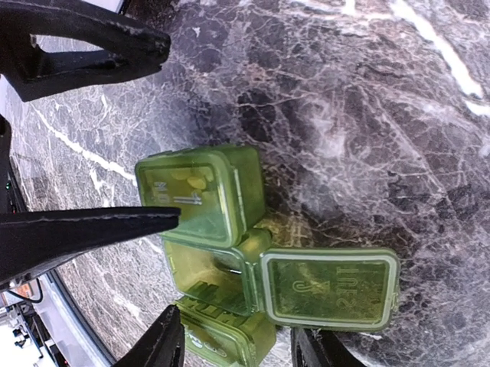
* **TCP correction for the lid at pixel (329,288):** Right by 1.0 inches; up by 1.3 inches
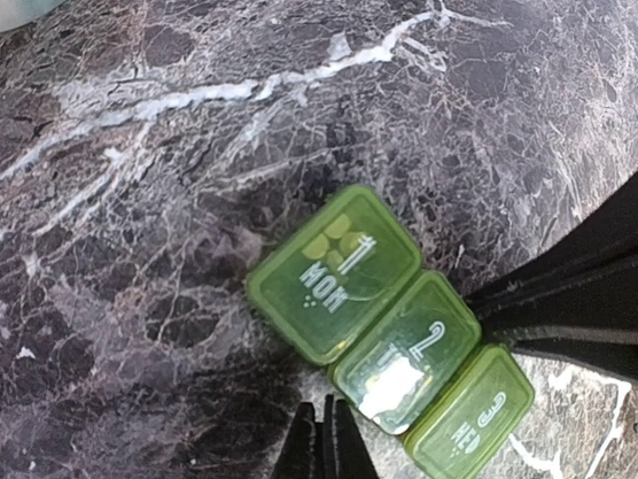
* **TCP correction for the green pill organizer at pixel (343,291):** Right by 0.2 inches; up by 1.3 inches
